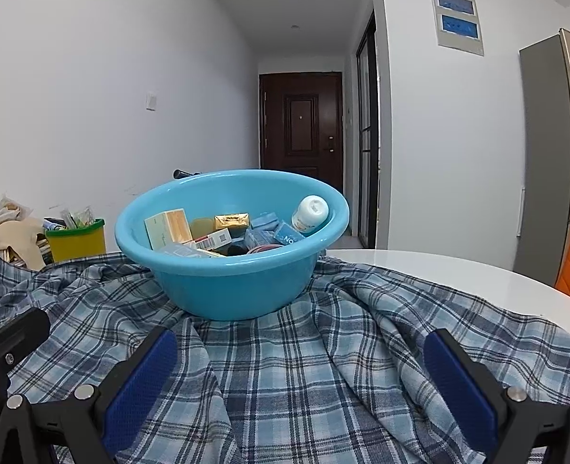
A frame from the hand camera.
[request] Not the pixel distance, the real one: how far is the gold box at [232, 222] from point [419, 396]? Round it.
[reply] 34 centimeters
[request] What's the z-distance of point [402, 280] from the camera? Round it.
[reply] 38 centimeters
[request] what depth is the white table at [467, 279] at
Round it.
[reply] 43 centimeters
